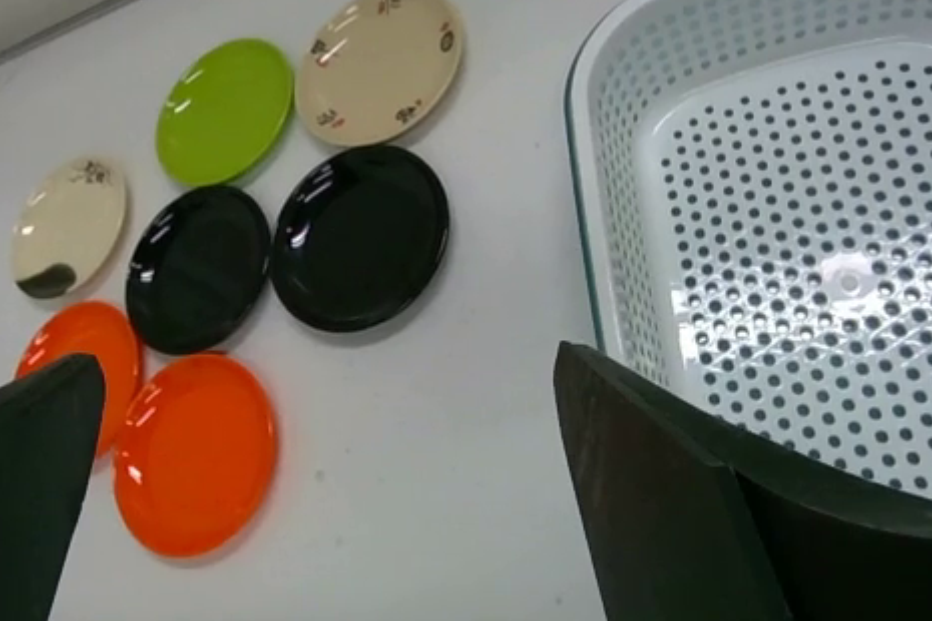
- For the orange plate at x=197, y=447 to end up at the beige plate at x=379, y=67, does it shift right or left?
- Right
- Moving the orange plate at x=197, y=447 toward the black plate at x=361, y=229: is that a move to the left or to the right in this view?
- Right
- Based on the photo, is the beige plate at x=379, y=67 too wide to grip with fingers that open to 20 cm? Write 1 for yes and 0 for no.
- 0
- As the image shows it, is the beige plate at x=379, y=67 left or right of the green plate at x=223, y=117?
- Right
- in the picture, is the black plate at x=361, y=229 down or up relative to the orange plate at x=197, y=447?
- Up
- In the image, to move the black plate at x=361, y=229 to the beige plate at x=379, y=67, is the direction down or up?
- Up
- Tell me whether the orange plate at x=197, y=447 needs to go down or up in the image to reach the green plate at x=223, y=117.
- Up
